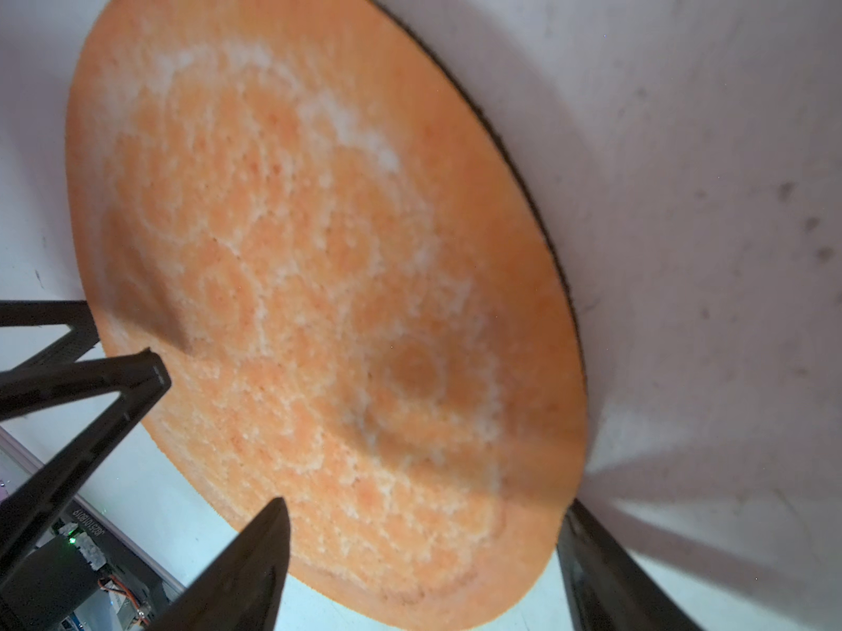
Q: How far ahead, along the approach direction, is the orange coaster near (309, 235) from the gripper fingers? Reply in plain English.
A: 21 millimeters.
Q: How far left or right of the fingertips is the orange coaster near (309, 235)? Reply in plain English.
A: 29 millimeters left to line up with the orange coaster near (309, 235).
